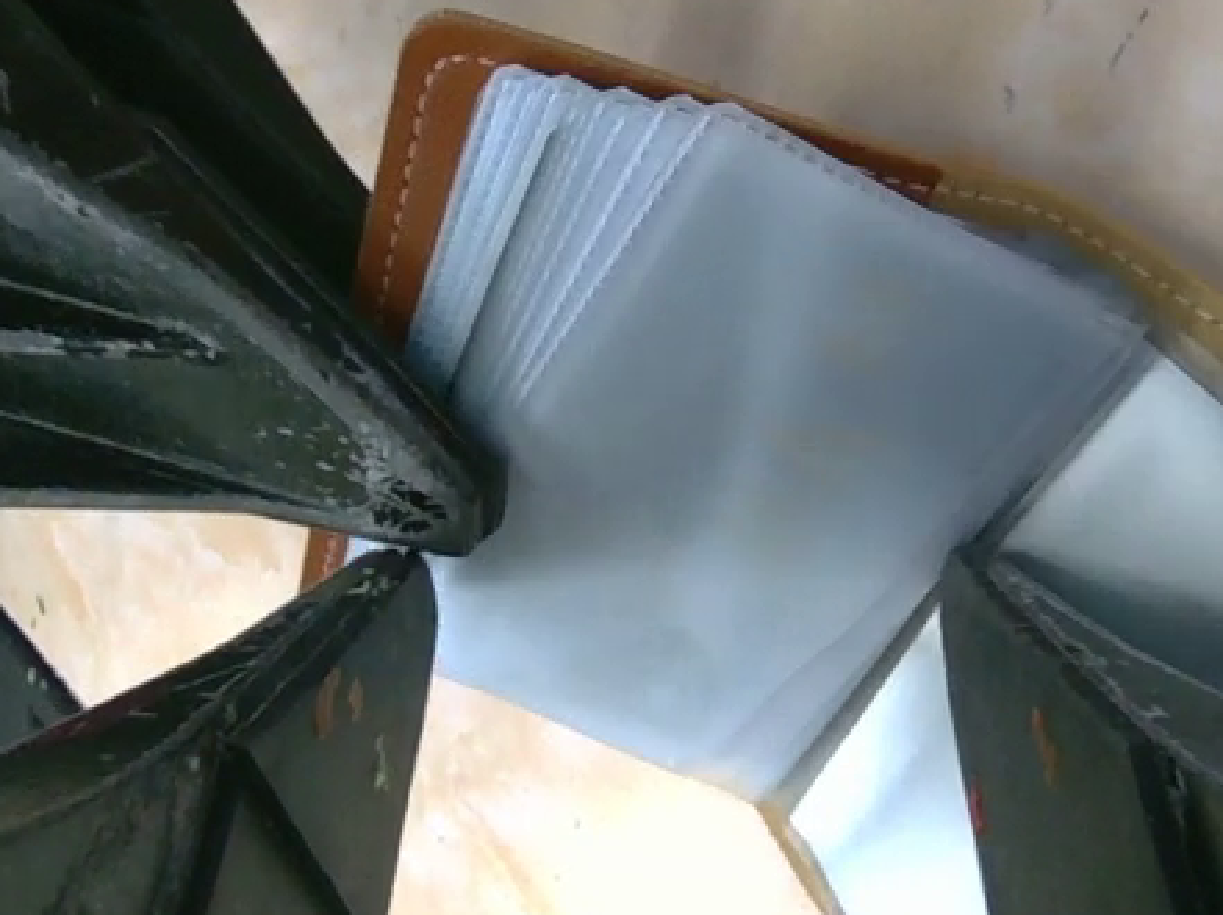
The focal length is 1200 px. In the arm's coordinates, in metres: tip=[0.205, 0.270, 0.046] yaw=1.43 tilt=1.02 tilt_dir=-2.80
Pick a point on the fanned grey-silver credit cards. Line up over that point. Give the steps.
Fanned grey-silver credit cards: pixel (755, 431)
Where the gripper would land: (678, 575)
Gap right in the image ≈ 0.016 m
Gap up in the image ≈ 0.018 m
Image right, in the arm's axes = (cos(yaw), sin(yaw)) = (cos(1.43), sin(1.43)) = (0.140, 0.990)
Image up, in the arm's axes = (-sin(yaw), cos(yaw)) = (-0.990, 0.140)
Move = gap right × image right + gap up × image up = 0.016 × (0.140, 0.990) + 0.018 × (-0.990, 0.140) = (-0.016, 0.018) m
Goal = tip + move = (0.205, 0.270) + (-0.016, 0.018) = (0.189, 0.288) m
Distance to move = √((-0.016)² + 0.018²) = 0.024 m
Lined up already (within 0.02 m)? 0.024 ≥ 0.02, so no
